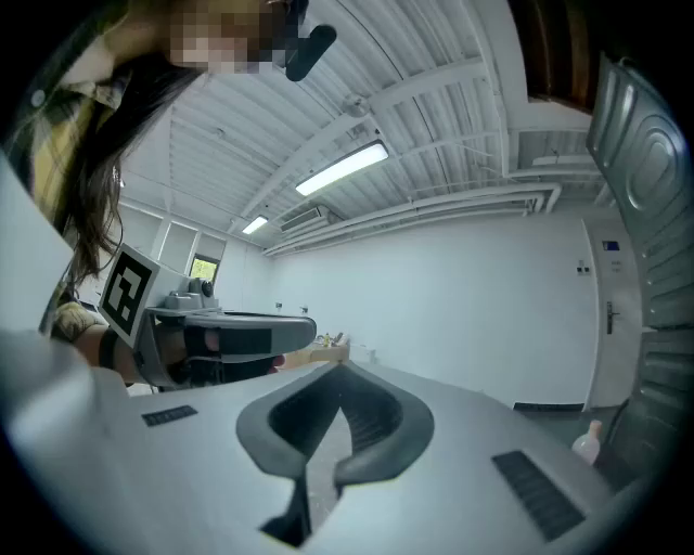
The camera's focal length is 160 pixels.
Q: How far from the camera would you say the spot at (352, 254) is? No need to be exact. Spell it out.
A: two hundred eighty-eight centimetres
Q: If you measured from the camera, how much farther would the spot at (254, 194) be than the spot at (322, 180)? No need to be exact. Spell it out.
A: eighty-four centimetres
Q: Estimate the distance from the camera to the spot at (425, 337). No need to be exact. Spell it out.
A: one hundred eighty-two centimetres
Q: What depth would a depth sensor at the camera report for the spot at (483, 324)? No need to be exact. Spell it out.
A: one hundred forty-three centimetres
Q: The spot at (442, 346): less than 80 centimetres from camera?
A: no
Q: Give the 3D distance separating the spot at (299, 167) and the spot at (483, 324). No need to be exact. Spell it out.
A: two hundred ninety centimetres
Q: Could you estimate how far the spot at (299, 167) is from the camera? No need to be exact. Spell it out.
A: one hundred eighty-five centimetres
